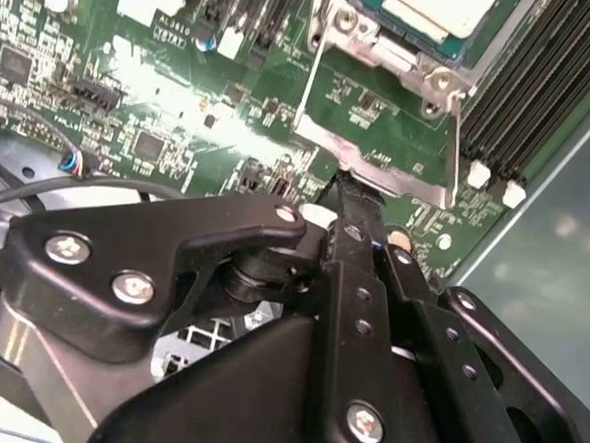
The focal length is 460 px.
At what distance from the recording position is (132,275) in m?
0.073

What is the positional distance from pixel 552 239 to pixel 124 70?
0.625ft

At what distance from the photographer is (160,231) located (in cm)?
8.6

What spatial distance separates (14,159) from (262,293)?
0.560ft

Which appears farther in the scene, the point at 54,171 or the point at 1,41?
the point at 54,171

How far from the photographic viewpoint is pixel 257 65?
0.553ft

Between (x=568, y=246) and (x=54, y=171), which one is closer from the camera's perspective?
(x=568, y=246)

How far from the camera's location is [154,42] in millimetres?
182

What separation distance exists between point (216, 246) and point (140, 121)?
0.408 feet

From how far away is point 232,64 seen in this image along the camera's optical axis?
0.609 ft

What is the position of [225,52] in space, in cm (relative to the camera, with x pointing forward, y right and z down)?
(16.6, -2.5, -6.1)

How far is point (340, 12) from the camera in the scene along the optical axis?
169mm

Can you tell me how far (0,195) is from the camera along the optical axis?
0.194m

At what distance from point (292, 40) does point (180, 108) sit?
0.055m

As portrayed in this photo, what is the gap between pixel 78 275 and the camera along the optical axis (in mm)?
68

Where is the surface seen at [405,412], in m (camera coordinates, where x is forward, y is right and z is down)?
(0.076, 0.019, 0.033)

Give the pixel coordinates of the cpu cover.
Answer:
(395, 173)

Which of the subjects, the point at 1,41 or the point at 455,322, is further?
the point at 1,41
